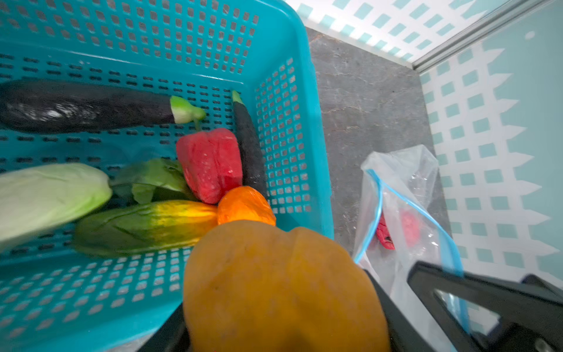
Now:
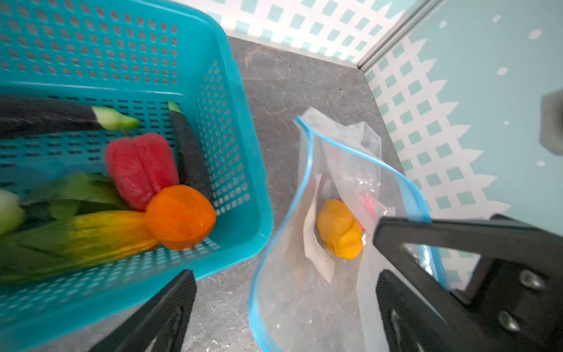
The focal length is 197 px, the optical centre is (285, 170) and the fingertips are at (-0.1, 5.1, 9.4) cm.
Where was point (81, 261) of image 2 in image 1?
[159, 247]
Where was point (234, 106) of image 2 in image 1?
[307, 113]
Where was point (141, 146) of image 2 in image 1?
[214, 143]
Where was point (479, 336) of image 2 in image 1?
out of view
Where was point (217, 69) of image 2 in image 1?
[291, 68]
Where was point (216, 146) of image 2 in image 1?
[277, 146]
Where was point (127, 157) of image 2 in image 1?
[202, 152]
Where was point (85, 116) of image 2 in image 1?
[162, 103]
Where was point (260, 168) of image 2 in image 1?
[326, 182]
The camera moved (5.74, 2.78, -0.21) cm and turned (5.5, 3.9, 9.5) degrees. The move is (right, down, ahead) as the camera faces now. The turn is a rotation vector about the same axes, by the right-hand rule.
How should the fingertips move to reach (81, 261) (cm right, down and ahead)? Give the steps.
In image 1: (159, 247)
Lens distortion: small
Corrected for the turn = (159, 247) rotated by (-5.5, -3.9, -9.5) degrees = (150, 297)
Shift in x = 150 - 81 = 69 px
Pixels from centre = 150 - 285 = -135 px
Depth = (focal length · move right - pixels from centre · move ahead) / shift = (197 · 5.74 - (-135) · (-0.21)) / 69 = (1130.78 - 28.35) / 69 = 1102.43 / 69 = 16.0 cm
Right of the camera ≈ -16.6 cm
Down from the camera ≈ 6.9 cm
Offset = (right, down, depth) - fingertips = (-16.6, 6.9, 16.0) - (-0.1, 5.1, 9.4) = (-16.5, 1.8, 6.6) cm
Between the fingers? no
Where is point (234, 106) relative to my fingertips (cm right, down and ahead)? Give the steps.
In image 1: (307, 113)
Lens distortion: small
Corrected for the turn = (307, 113) rotated by (-5.5, -3.9, -9.5) degrees = (285, 131)
Shift in x = 285 - 234 = 51 px
Pixels from centre = 285 - 285 = 0 px
Depth = (focal length · move right - pixels from centre · move ahead) / shift = (197 · 5.74 - 0 · (-0.21)) / 51 = (1130.78 - 0) / 51 = 1130.78 / 51 = 22.2 cm
Right of the camera ≈ -5.7 cm
Down from the camera ≈ -6.7 cm
Offset = (right, down, depth) - fingertips = (-5.7, -6.7, 22.2) - (-0.1, 5.1, 9.4) = (-5.6, -11.8, 12.8) cm
Between the fingers? no
